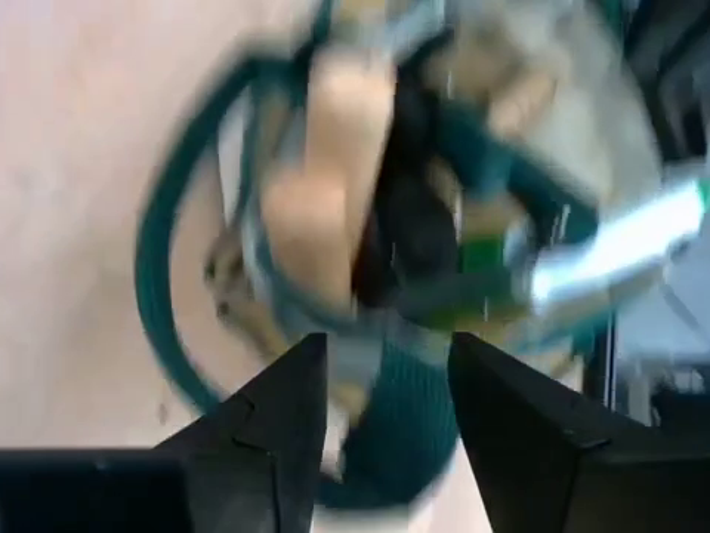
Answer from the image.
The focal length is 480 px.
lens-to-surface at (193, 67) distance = 24 centimetres
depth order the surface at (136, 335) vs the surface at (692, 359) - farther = The surface at (692, 359)
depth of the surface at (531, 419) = 7 centimetres
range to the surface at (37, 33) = 20 centimetres
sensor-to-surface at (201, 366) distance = 22 centimetres
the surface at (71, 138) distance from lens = 20 centimetres
